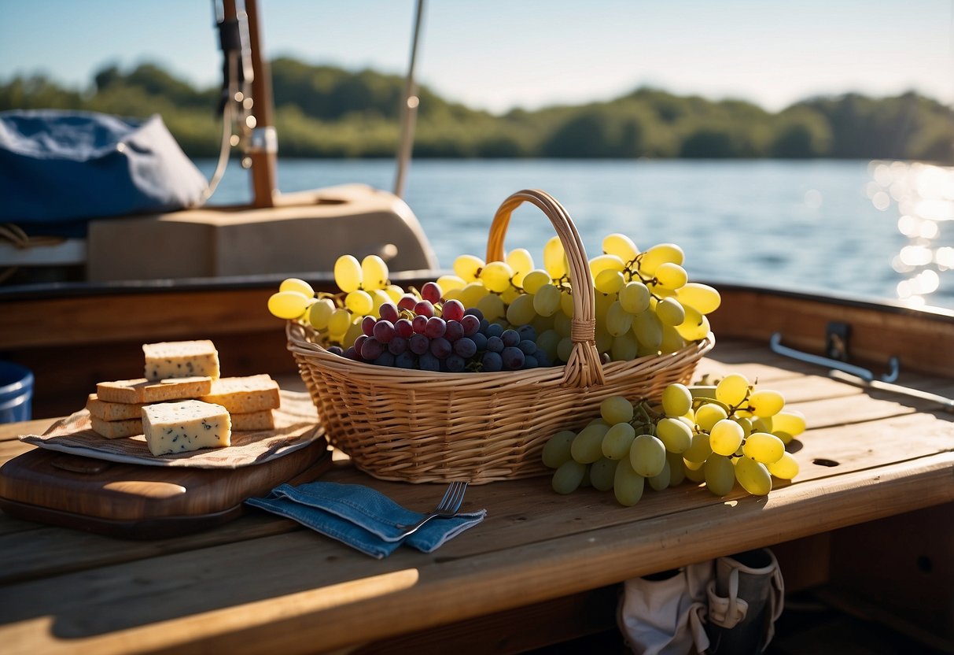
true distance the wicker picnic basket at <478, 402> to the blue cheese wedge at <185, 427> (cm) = 21.5
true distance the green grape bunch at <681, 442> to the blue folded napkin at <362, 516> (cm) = 24.2
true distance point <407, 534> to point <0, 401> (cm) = 49.2
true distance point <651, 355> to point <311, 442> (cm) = 27.4
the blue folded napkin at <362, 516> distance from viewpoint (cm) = 87.6
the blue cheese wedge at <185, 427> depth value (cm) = 92.0
